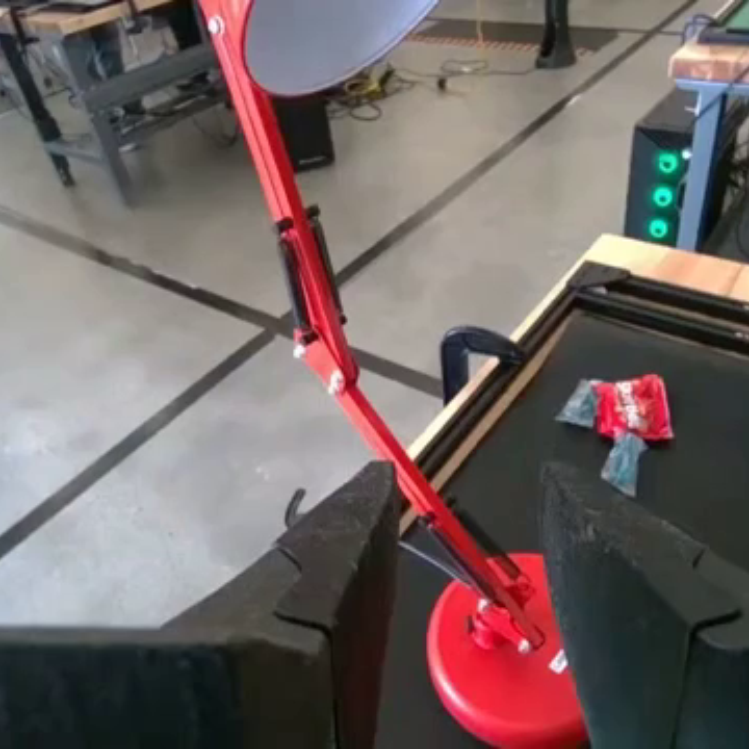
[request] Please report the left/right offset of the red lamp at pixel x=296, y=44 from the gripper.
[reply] Looks like 6.0 centimetres left.
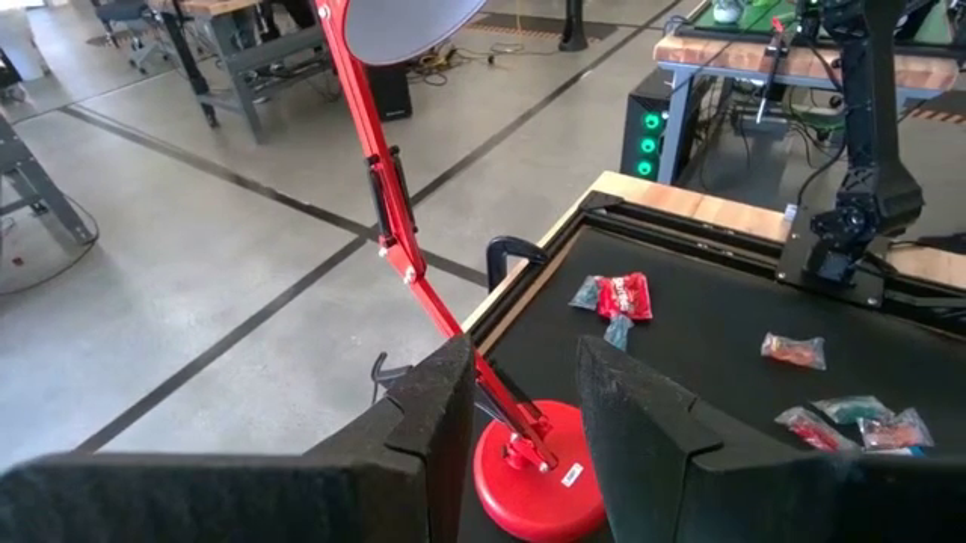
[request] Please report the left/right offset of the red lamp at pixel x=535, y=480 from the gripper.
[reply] Looks like 3.7 centimetres right.
